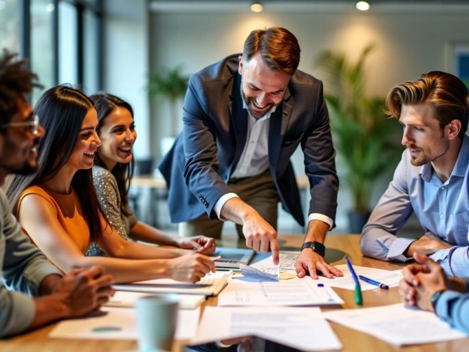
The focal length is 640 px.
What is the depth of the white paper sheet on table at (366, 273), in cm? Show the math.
Edges: (319, 278), (395, 286)
Real size ≈ 22.1 cm
Apparent size = √((395 - 319)² + (286 - 278)²) = 76 px
Distance = focal length × real size / apparent size = 640 × 22.1 / 76 = 186.1 cm
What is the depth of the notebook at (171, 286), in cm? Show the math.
Edges: (115, 289), (232, 274)
Real size ≈ 30.6 cm
Apparent size = √((232 - 115)² + (289 - 274)²) = 118 px
Distance = focal length × real size / apparent size = 640 × 30.6 / 118 = 166.0 cm
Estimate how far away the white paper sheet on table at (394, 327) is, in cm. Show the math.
Edges: (323, 314), (466, 337)
Real size ≈ 30.9 cm
Apparent size = √((466 - 323)² + (337 - 314)²) = 145 px
Distance = focal length × real size / apparent size = 640 × 30.9 / 145 = 136.4 cm
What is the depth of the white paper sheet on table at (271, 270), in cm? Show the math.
Edges: (239, 267), (295, 267)
Real size ≈ 17.6 cm
Apparent size = 295 - 239 = 56 px
Distance = focal length × real size / apparent size = 640 × 17.6 / 56 = 201.1 cm
